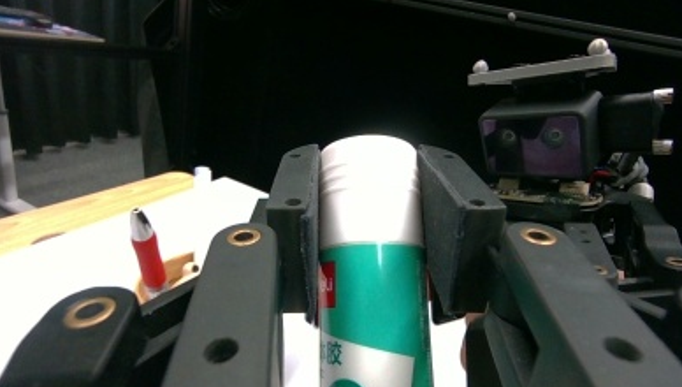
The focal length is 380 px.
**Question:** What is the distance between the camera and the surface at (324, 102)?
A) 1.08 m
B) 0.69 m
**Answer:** A) 1.08 m

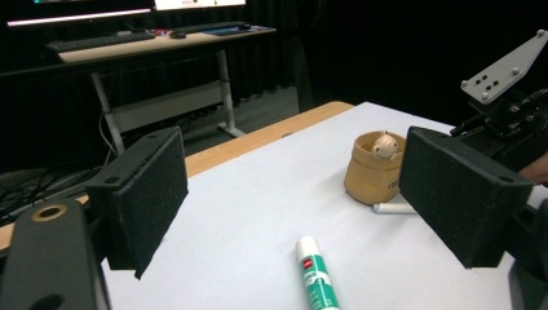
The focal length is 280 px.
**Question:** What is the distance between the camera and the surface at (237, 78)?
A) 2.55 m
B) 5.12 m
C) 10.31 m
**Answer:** A) 2.55 m

